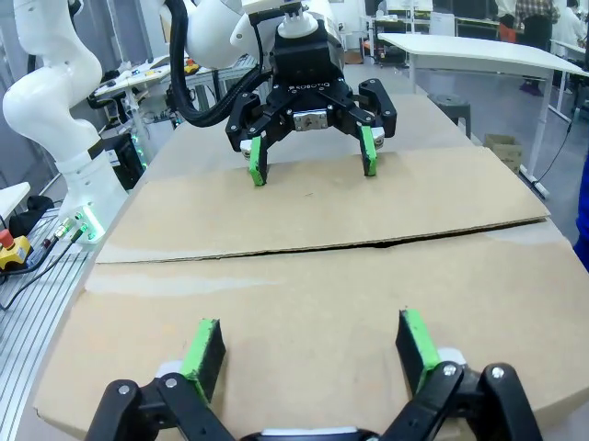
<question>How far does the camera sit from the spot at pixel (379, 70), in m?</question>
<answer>3.939 m</answer>
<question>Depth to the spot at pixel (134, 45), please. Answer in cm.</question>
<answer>406.1 cm</answer>
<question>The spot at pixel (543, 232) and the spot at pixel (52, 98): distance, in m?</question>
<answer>0.698 m</answer>
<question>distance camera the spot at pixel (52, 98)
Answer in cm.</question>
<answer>44.8 cm</answer>
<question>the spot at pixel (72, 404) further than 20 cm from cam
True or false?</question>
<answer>false</answer>
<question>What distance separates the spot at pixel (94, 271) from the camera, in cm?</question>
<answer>21.3 cm</answer>
